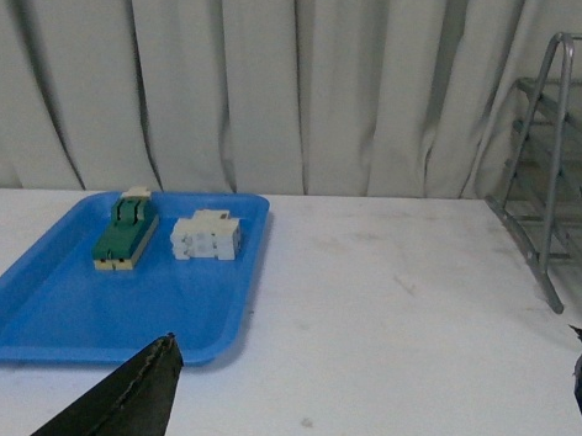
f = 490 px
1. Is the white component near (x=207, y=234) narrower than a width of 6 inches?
Yes
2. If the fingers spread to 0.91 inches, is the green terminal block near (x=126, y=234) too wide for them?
Yes
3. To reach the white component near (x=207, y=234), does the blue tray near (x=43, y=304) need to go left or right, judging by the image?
Right
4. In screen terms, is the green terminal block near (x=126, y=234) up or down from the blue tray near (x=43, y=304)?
Up
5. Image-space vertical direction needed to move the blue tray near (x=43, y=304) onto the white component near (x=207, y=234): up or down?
Up
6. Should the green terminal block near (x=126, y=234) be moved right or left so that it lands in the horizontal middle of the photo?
Right
